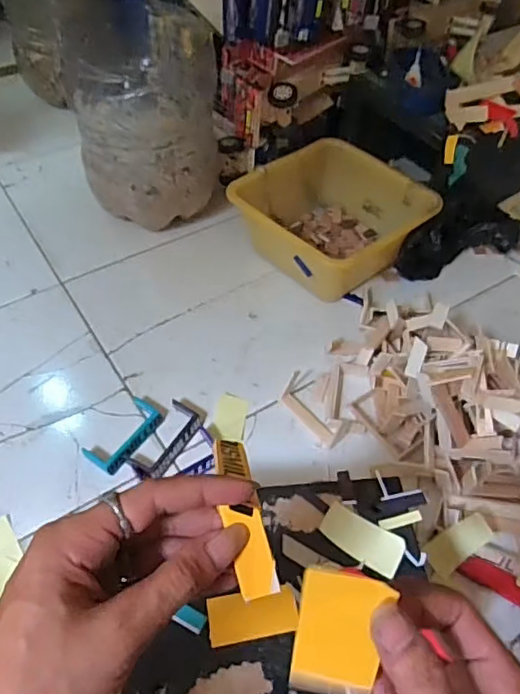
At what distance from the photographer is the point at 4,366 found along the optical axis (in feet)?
2.69

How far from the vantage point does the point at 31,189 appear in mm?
1084

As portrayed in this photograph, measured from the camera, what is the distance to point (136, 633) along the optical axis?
0.23 metres

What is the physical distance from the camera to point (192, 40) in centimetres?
98.5

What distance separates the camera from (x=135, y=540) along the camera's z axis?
0.27m

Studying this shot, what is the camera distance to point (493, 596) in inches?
24.67

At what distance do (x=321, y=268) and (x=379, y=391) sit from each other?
21.3 centimetres

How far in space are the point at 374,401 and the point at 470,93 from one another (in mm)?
493

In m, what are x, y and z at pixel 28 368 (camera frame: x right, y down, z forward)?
(-0.344, 0.033, 0.823)

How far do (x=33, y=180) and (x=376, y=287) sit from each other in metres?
0.70

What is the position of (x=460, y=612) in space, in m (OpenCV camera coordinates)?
(0.094, 0.124, 0.257)

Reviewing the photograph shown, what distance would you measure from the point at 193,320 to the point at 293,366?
0.18 m

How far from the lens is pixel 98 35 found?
3.714 ft

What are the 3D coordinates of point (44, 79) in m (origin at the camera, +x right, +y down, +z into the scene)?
(-0.459, -0.568, 1.193)

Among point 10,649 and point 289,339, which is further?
point 289,339

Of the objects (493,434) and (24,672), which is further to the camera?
(493,434)

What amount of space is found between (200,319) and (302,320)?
16.1 centimetres

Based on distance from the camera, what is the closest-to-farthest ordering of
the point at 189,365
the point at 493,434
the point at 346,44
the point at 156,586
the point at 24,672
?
the point at 24,672 < the point at 156,586 < the point at 493,434 < the point at 189,365 < the point at 346,44

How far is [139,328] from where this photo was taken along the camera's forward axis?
87.2 cm

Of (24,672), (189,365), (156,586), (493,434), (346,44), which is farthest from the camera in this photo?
(346,44)

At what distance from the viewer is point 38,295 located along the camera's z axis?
911mm

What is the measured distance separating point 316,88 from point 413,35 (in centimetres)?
22.8

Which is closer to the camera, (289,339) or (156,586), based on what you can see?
(156,586)
